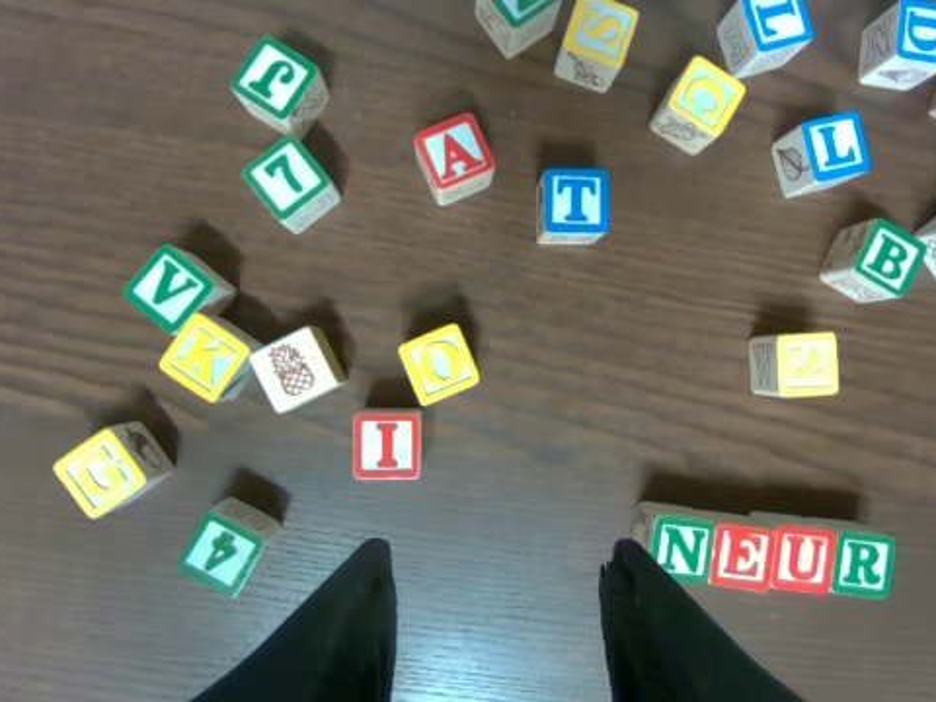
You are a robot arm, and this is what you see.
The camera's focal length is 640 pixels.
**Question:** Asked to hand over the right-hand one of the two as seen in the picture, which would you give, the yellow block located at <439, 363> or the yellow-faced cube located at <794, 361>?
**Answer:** the yellow-faced cube

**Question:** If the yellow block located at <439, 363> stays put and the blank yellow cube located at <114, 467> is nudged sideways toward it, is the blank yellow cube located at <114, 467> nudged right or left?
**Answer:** right

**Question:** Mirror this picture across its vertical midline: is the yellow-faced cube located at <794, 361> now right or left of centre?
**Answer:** left

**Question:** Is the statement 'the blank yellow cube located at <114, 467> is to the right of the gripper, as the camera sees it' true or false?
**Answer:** false

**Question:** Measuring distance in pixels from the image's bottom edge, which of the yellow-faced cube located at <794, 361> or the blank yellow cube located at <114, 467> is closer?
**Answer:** the blank yellow cube

